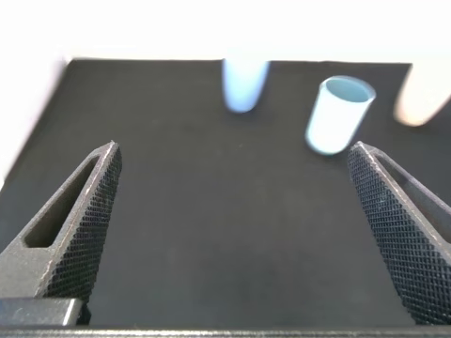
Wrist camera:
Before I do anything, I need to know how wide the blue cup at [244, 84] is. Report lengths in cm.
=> 6.9 cm
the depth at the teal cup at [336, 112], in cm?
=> 41.5 cm
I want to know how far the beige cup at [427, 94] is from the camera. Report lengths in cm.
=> 48.5 cm
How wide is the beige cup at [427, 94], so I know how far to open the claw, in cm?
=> 7.9 cm
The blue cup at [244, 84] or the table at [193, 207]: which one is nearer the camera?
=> the table
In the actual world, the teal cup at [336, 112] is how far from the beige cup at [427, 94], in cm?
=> 19.6 cm
